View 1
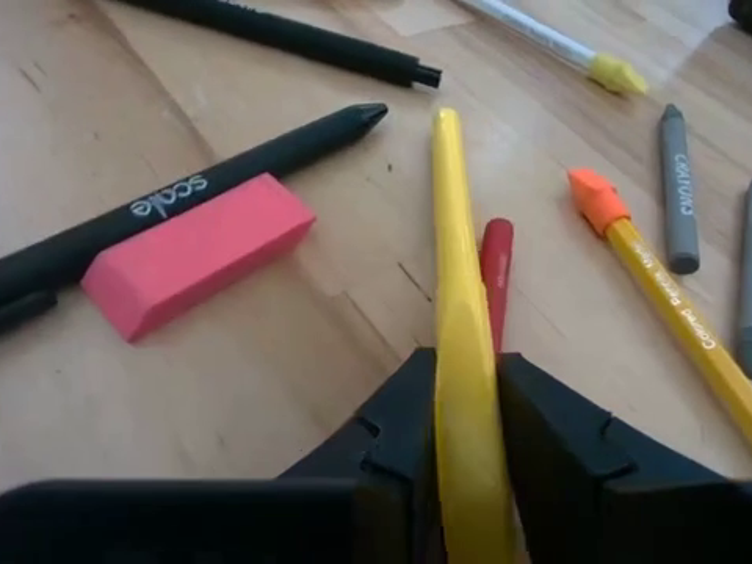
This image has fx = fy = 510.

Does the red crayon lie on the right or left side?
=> right
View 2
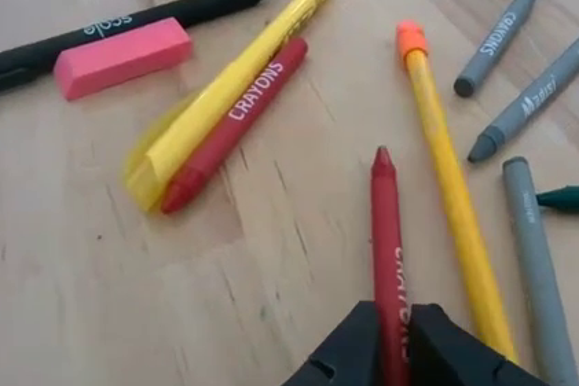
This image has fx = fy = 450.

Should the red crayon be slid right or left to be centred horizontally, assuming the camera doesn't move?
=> left
